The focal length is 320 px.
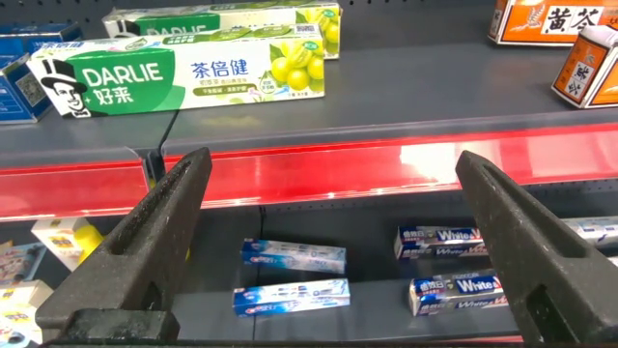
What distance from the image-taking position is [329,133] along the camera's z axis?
0.220 metres

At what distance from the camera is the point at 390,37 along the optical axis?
36.9cm

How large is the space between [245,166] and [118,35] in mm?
200

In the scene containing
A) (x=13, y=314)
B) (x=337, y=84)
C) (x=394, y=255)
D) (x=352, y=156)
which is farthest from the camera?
(x=394, y=255)

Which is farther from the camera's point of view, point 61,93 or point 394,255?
point 394,255

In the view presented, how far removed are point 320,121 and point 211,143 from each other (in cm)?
7.9

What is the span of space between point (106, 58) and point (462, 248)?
0.641 meters

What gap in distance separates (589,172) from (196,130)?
0.298 m

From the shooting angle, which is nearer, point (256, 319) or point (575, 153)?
point (575, 153)

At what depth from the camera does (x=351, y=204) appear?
0.731 metres

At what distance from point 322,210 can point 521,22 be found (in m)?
0.507

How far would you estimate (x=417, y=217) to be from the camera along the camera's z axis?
2.318 feet

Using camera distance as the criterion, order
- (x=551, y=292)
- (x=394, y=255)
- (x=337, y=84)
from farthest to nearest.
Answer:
(x=394, y=255) > (x=337, y=84) > (x=551, y=292)

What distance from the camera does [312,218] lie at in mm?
710

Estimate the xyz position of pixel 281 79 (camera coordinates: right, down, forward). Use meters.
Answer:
(-0.023, -0.076, 0.249)

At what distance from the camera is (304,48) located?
0.769ft

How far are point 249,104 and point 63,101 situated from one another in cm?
15.1

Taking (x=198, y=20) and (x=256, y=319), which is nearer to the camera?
(x=198, y=20)

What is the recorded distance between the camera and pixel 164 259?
3.44 inches

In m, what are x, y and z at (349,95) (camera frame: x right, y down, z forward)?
(0.032, -0.068, 0.265)

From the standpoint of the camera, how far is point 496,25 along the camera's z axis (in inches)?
12.83

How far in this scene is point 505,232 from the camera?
0.098 m

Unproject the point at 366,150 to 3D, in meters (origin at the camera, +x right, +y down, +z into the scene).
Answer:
(0.039, -0.018, 0.222)
